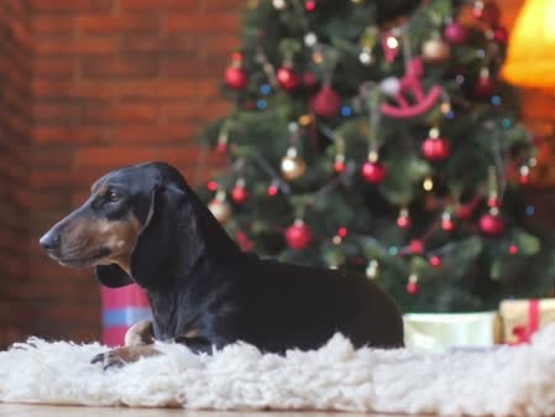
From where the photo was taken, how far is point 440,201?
3.38m

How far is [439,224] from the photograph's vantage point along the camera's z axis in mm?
3137

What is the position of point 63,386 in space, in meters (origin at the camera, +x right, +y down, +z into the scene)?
(-0.25, 0.21, 1.34)

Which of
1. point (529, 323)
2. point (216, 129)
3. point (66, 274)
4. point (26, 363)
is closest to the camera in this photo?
point (26, 363)

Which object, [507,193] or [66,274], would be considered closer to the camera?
[507,193]

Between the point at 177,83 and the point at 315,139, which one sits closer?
the point at 315,139

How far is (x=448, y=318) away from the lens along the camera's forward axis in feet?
9.40

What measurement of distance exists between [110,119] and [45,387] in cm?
287

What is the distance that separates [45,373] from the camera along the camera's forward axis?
1.37 m

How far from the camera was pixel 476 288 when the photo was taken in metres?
3.17

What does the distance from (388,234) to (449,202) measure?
0.68 ft

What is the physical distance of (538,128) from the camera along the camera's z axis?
13.3 feet

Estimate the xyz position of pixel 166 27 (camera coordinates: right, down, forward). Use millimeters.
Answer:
(-408, -662, 4141)

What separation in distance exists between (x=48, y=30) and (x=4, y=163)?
0.60 metres

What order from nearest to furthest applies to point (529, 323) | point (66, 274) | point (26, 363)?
1. point (26, 363)
2. point (529, 323)
3. point (66, 274)

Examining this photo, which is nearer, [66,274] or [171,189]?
[171,189]

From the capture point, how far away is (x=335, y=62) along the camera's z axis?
3208 mm

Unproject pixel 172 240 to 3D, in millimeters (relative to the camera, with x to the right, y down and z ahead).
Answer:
(-138, 42, 1483)

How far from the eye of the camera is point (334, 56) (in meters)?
3.18

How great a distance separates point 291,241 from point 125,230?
5.32 ft

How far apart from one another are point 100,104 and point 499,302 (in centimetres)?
177

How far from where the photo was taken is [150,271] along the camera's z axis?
4.87ft

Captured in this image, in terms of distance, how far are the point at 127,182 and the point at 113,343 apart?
40.1 inches
